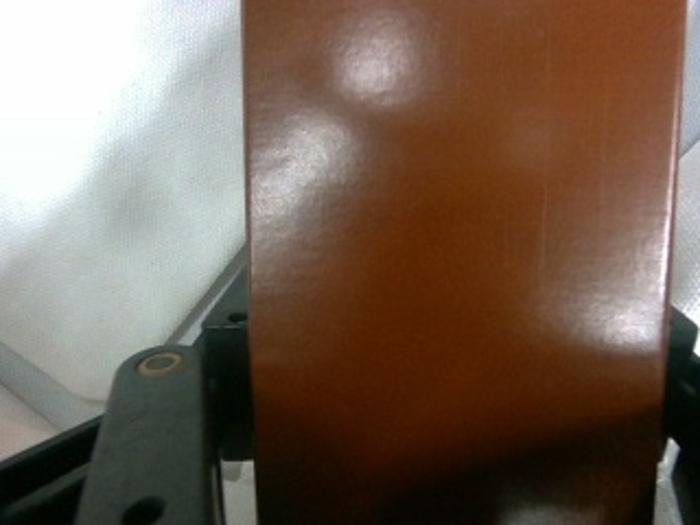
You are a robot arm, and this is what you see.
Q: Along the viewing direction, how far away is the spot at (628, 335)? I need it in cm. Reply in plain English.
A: Relative to the camera, the spot at (628, 335) sits at a depth of 6.4 centimetres.
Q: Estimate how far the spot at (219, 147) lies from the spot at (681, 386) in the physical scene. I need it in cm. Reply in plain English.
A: From the spot at (681, 386) to the spot at (219, 147) it is 11.0 centimetres.
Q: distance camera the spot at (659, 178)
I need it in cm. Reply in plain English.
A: The spot at (659, 178) appears at a camera distance of 6.2 centimetres.
